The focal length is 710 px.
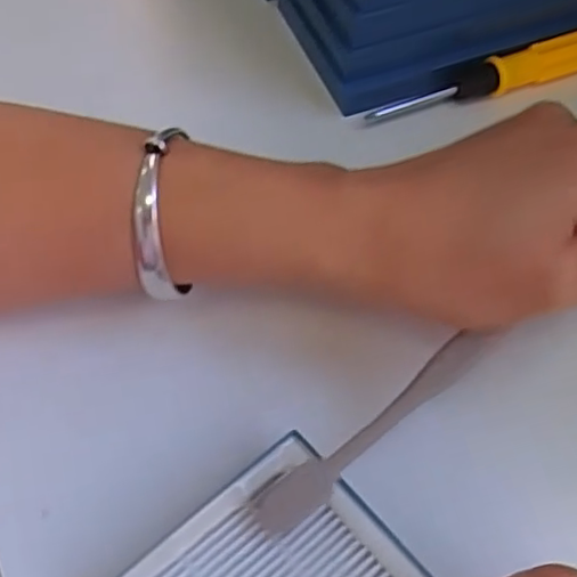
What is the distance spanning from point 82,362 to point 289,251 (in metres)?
0.096

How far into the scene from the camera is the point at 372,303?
0.230 m

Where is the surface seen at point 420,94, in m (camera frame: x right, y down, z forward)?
(0.060, -0.089, 0.331)

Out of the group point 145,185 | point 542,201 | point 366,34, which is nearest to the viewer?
point 542,201

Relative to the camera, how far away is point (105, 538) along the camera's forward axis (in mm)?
237

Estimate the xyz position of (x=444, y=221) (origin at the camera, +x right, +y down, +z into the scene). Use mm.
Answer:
(47, -20, 221)

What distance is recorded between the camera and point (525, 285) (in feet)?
0.710

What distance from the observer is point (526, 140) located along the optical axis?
0.230 m

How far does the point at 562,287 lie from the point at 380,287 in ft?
0.175

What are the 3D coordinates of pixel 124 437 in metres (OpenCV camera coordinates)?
(-0.060, 0.054, 0.256)

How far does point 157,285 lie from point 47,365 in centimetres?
5.3

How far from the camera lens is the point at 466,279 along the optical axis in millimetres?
220

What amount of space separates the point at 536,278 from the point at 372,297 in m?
0.049

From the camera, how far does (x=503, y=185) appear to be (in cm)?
22.1

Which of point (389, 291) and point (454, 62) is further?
point (454, 62)

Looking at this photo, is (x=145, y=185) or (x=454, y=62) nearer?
(x=145, y=185)

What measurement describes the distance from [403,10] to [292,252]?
138 mm

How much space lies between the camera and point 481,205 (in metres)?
0.220

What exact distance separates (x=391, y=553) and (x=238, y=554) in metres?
0.048

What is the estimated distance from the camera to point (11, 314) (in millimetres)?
271

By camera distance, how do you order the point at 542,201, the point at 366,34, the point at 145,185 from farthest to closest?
the point at 366,34 → the point at 145,185 → the point at 542,201

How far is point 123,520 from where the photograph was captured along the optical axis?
9.50 inches

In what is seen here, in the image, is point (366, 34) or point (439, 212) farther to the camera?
point (366, 34)
